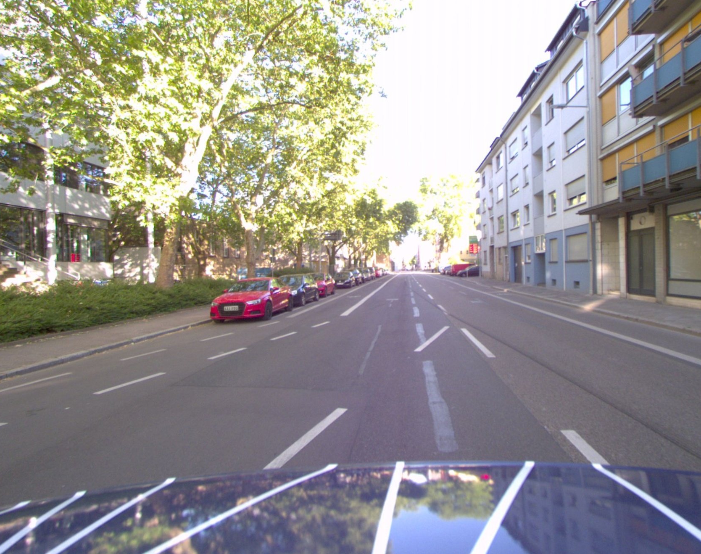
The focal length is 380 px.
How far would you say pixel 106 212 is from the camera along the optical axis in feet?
99.0

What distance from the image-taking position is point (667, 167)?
9.27m

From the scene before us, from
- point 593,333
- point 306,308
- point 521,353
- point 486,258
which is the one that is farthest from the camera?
point 486,258

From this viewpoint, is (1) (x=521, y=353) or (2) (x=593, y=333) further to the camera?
(2) (x=593, y=333)

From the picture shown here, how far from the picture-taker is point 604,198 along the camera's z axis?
602 inches

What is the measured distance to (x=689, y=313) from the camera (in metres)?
10.1

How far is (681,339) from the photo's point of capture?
7.70 m

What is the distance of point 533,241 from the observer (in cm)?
2468

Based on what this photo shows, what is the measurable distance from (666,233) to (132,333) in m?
16.9

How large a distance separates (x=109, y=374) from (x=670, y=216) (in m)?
15.7

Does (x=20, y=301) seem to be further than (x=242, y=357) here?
Yes

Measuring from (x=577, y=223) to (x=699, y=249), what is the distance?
22.4 feet

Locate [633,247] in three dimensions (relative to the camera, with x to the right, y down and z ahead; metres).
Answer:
(10.92, -1.11, 13.30)

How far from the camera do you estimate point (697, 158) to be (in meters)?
8.30

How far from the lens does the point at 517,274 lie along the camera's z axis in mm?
29845

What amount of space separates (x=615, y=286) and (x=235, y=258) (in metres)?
49.6

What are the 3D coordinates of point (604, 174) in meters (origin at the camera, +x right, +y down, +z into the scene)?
(11.19, -4.47, 15.28)

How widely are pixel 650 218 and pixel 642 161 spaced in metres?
2.16

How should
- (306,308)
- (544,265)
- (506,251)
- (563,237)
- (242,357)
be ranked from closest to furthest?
(242,357) < (306,308) < (563,237) < (544,265) < (506,251)

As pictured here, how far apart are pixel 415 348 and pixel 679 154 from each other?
28.7ft

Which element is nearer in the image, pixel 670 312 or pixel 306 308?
pixel 670 312

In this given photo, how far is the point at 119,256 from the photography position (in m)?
40.4

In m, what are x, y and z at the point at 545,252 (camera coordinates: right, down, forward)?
(12.45, -1.54, 22.61)
